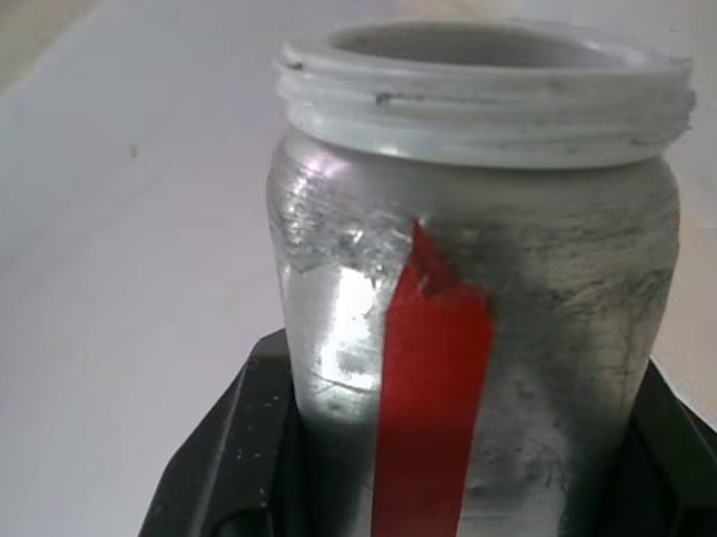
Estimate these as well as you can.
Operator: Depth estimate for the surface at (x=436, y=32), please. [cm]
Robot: About 7.3 cm
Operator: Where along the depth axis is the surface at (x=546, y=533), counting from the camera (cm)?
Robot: About 6.7 cm
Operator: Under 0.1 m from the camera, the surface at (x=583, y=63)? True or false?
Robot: True
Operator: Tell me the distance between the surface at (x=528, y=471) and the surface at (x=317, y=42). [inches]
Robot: About 2.0 in
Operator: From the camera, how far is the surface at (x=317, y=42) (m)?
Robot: About 0.064 m
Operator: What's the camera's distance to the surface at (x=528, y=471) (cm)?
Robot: About 6.1 cm
